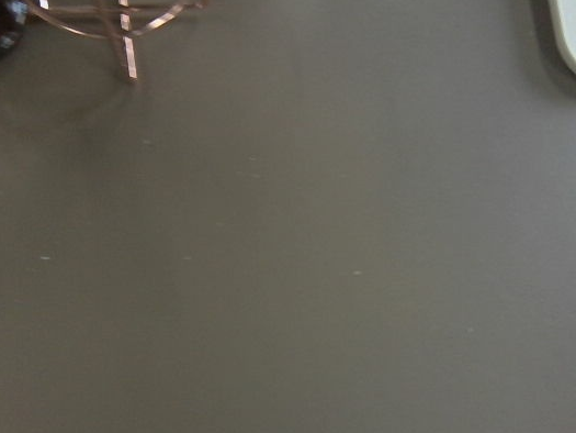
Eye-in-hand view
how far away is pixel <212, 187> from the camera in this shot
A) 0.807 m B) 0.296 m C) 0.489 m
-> B
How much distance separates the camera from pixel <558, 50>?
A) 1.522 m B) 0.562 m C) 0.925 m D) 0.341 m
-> D
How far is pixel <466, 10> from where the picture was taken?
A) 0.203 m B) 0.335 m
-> B
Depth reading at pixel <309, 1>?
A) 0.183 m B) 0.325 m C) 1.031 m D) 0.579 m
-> B
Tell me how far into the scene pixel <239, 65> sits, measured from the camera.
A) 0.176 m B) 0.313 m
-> B
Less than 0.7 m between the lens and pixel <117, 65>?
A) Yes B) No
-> A
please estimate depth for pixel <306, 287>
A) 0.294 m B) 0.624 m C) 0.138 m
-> A
